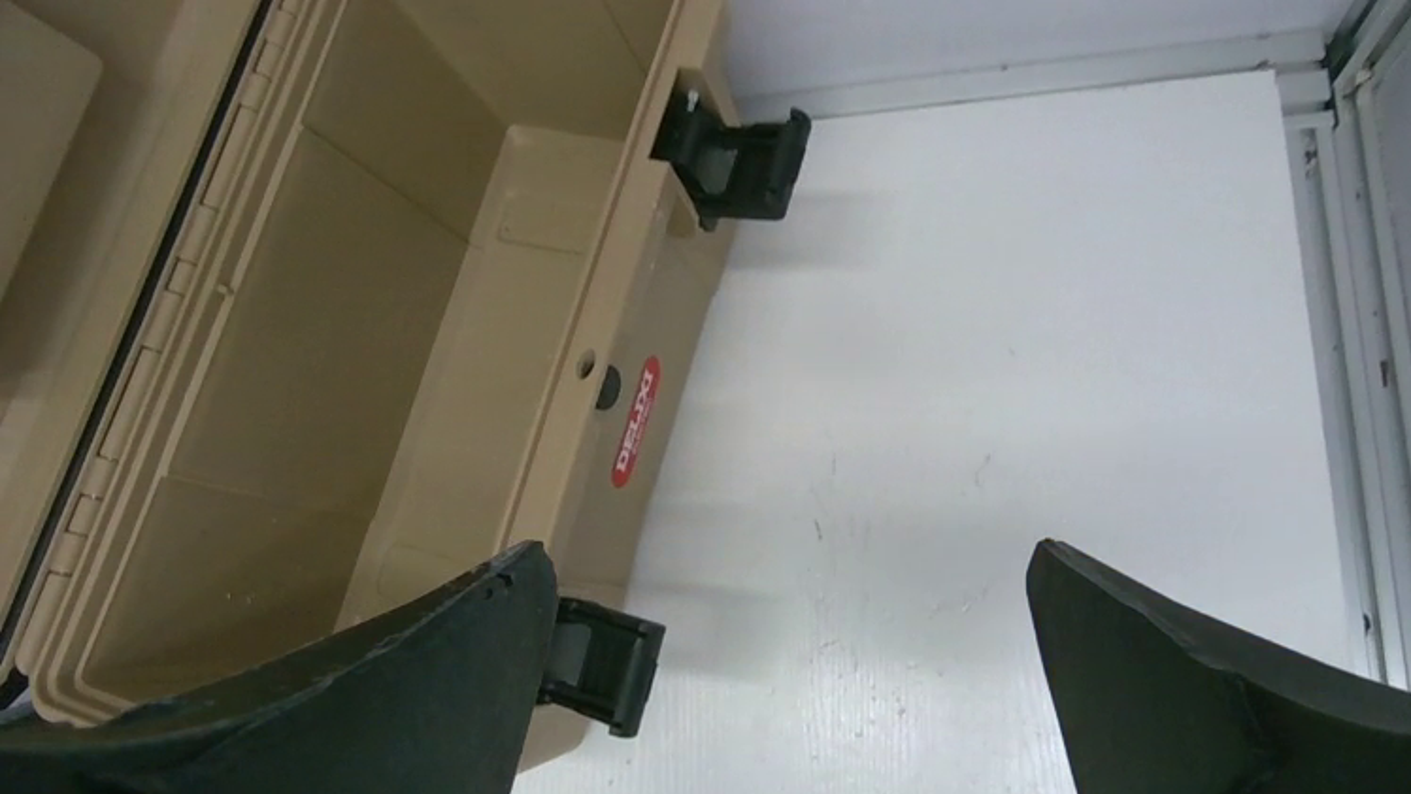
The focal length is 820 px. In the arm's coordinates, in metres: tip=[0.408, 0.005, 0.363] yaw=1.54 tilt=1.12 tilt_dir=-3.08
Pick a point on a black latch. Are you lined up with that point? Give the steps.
Black latch: pixel (736, 161)
Going straight down, the gripper lands at: (913, 622)
Error right in the picture ≈ -0.074 m
Error up in the picture ≈ 0.227 m
Picture right, in the arm's axes = (cos(yaw), sin(yaw)) = (cos(1.54), sin(1.54)) = (0.031, 1.000)
Picture up, in the arm's axes = (-sin(yaw), cos(yaw)) = (-1.000, 0.031)
Move = error right × picture right + error up × picture up = -0.074 × (0.031, 1.000) + 0.227 × (-1.000, 0.031) = (-0.229, -0.067) m
New position = tip + move = (0.408, 0.005) + (-0.229, -0.067) = (0.179, -0.062) m
Distance to move = √((-0.229)² + (-0.067)²) = 0.239 m
Lined up (within 0.02 m)? 0.239 ≥ 0.02, so no
